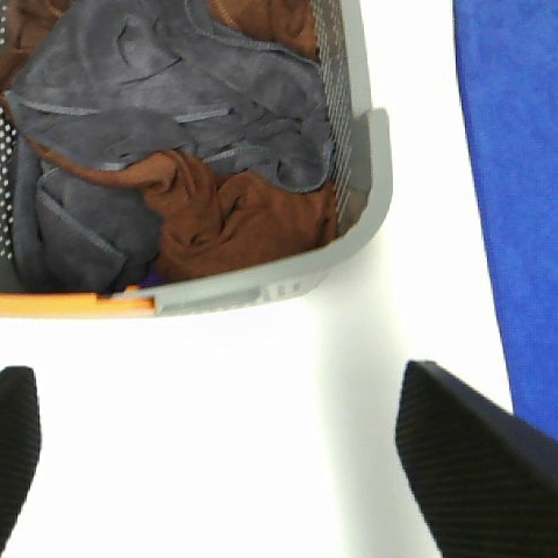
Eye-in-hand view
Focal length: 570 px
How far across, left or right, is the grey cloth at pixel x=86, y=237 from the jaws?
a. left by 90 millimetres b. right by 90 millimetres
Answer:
a. left by 90 millimetres
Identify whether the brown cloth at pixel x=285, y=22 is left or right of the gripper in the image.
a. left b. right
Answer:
b. right
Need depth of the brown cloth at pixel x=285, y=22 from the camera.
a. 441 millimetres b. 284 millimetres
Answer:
a. 441 millimetres
